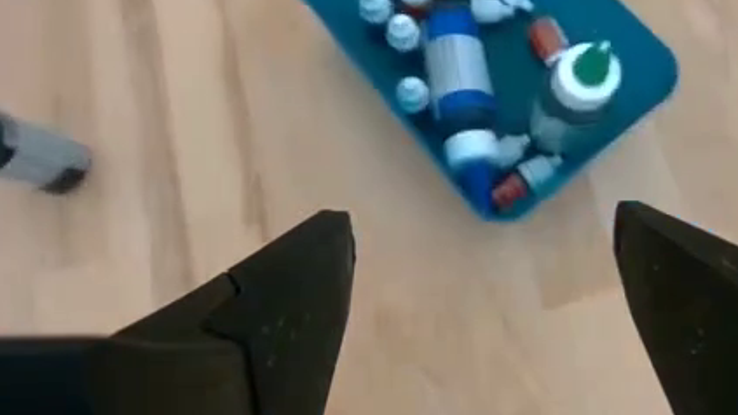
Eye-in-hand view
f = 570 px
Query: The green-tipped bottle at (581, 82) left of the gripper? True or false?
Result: false
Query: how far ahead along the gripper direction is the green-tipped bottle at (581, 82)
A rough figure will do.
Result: I'd say 14 centimetres.
